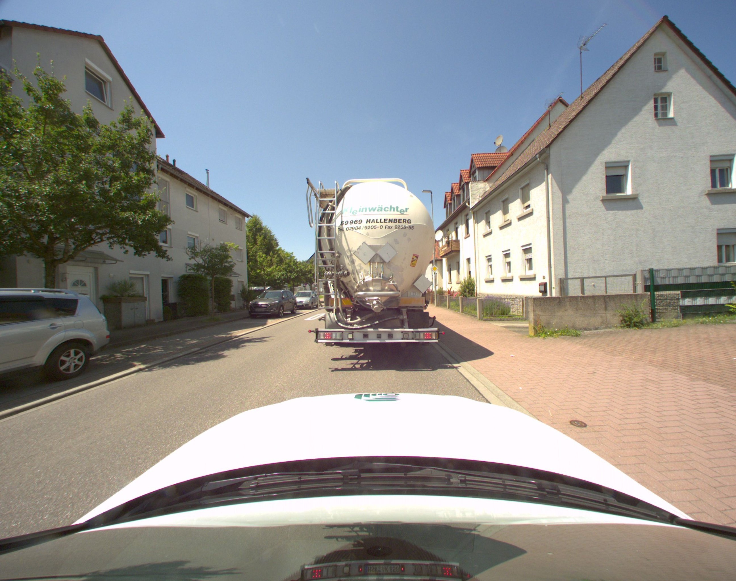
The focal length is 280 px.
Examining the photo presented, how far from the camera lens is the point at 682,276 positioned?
7.50 metres

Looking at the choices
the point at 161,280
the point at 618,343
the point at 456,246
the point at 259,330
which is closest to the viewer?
the point at 618,343

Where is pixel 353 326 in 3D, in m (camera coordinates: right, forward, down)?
(-0.36, 5.20, 0.70)

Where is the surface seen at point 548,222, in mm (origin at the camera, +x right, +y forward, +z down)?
(7107, 11189, -2652)

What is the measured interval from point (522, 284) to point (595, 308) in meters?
6.41

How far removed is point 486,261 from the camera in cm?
1802

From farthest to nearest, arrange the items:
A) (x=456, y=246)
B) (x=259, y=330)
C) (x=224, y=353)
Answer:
(x=456, y=246), (x=259, y=330), (x=224, y=353)

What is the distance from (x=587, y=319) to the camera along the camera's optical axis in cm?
746

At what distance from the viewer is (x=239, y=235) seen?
78.3ft

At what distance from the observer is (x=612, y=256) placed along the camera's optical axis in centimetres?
1097

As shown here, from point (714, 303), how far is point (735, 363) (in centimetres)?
506

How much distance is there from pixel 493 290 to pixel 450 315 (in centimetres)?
534

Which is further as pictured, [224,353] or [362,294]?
[224,353]

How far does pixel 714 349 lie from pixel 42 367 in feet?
38.8

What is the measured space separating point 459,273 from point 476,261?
507 centimetres

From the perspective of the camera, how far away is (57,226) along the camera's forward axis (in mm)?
7205

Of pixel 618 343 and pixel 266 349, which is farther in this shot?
pixel 266 349

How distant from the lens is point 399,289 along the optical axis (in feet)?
18.3

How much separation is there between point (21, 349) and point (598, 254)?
16.3 metres

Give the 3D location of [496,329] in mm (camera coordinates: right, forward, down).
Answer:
(4093, 9114, 1336)

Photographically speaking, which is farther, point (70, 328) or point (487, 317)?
point (487, 317)

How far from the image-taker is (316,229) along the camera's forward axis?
5.45m

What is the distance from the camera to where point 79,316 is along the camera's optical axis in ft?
17.9
